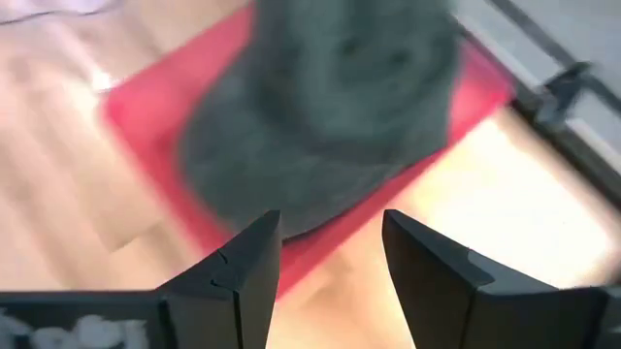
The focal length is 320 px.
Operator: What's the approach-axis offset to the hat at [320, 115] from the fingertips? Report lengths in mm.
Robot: Still 110 mm.
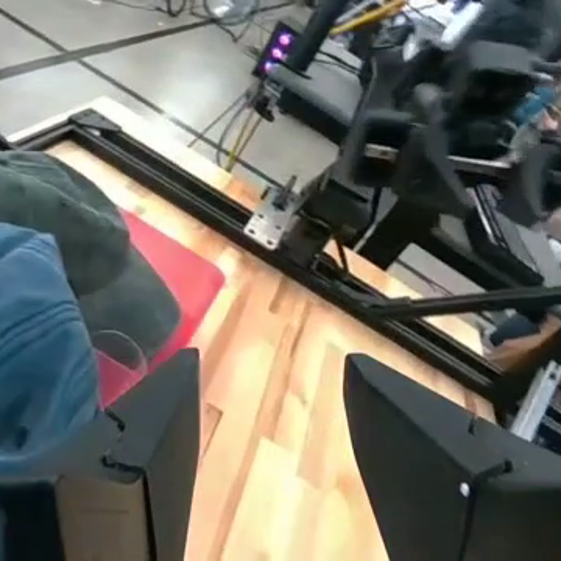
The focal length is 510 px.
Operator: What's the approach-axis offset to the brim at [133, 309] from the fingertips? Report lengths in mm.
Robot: Still 321 mm.
